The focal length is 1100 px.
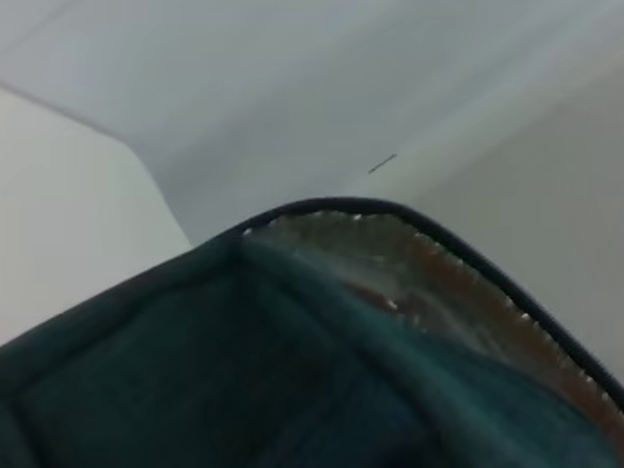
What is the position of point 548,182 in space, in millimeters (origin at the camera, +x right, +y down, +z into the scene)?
(309, -68, 1442)

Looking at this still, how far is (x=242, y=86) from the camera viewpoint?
825 mm

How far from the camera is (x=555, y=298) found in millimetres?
1441

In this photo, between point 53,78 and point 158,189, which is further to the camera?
point 158,189

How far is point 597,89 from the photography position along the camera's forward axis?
1432 mm

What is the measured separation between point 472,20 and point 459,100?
209 mm

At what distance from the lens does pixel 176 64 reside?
2.415ft

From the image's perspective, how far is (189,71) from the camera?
0.76 metres

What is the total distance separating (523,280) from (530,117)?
213 millimetres

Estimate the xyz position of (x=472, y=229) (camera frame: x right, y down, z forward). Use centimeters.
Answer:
(21.1, -0.6, 145.6)

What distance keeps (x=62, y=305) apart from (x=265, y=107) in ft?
1.27

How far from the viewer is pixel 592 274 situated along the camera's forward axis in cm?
143.6

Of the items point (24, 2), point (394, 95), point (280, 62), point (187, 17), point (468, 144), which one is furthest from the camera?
point (468, 144)

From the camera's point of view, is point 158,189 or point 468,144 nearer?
point 158,189

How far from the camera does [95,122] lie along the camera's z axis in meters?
0.76

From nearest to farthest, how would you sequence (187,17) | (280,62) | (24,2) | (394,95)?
(24,2), (187,17), (280,62), (394,95)

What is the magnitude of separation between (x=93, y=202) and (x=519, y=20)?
520mm

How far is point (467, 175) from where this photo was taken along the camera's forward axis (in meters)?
1.46

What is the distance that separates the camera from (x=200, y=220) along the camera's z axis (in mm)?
1058

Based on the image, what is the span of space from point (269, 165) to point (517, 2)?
0.890 feet

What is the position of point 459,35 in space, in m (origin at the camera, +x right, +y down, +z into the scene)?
(0.132, -0.178, 0.981)

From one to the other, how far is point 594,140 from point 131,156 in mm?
795
